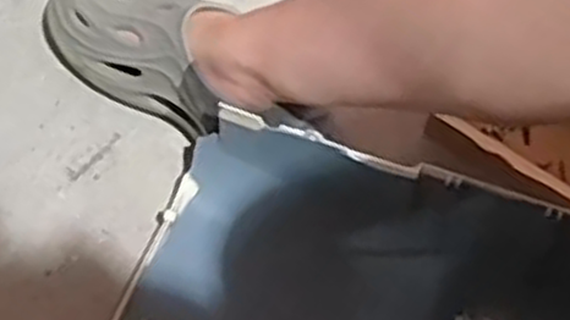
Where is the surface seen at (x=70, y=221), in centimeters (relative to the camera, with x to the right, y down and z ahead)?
(-18.6, 5.5, 74.3)

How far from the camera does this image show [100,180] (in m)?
0.765

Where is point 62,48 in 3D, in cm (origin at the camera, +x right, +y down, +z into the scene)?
(-20.7, -10.4, 78.7)

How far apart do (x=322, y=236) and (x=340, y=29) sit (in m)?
0.201

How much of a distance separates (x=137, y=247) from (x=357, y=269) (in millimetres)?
183

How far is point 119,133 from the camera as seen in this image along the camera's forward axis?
78.9cm

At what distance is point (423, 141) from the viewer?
2.642 ft

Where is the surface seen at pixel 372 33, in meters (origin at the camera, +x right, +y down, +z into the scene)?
(0.055, -0.082, 0.565)

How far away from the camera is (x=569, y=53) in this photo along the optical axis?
476mm

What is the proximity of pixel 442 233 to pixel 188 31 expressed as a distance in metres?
0.257

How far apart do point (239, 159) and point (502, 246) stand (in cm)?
21.4

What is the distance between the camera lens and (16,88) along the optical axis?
80.4 centimetres

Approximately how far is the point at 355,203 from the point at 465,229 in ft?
0.279

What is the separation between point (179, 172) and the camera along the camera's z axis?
0.778m

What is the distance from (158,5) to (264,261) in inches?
9.39

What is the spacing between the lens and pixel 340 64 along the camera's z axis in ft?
1.946

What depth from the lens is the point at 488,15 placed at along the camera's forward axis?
49.4cm

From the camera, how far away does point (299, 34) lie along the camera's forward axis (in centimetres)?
62.8
